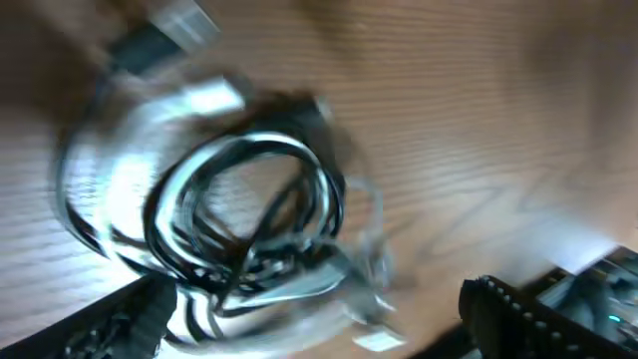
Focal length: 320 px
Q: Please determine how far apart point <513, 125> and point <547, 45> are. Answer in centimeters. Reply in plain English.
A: A straight line from point <513, 125> to point <547, 45> would be 6.0 centimetres long.
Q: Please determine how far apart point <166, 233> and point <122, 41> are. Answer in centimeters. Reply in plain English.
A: A straight line from point <166, 233> to point <122, 41> would be 8.0 centimetres long.
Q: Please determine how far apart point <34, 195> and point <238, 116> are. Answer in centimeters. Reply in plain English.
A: A straight line from point <34, 195> to point <238, 116> would be 7.8 centimetres long.
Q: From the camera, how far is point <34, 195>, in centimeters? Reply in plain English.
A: The camera depth at point <34, 195> is 11.4 centimetres.
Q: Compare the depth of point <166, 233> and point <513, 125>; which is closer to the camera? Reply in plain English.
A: Checking point <166, 233> against point <513, 125>, the one with less depth is point <166, 233>.
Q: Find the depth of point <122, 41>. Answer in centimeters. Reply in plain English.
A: Relative to the camera, point <122, 41> sits at a depth of 10.7 centimetres.
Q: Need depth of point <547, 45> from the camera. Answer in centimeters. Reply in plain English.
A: Seen from the camera, point <547, 45> lies at a depth of 23.4 centimetres.
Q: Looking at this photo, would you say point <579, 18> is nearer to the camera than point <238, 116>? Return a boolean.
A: false
